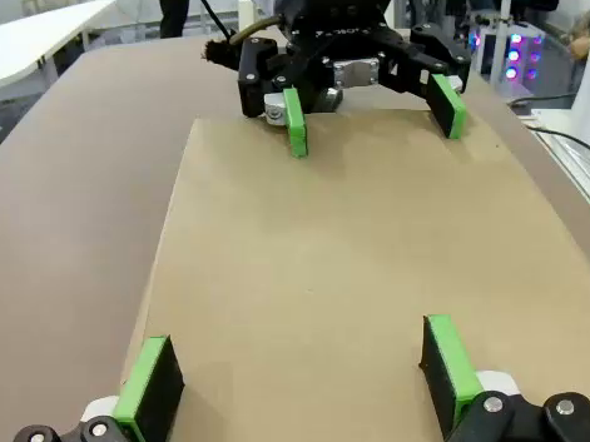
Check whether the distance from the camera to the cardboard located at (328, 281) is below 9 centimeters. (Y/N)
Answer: N
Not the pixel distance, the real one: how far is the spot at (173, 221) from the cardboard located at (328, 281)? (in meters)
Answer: 0.08 meters
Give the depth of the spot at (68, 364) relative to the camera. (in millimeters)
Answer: 236 millimeters
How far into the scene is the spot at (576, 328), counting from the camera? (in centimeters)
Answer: 14 centimeters
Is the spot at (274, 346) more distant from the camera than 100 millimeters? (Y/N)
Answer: Y
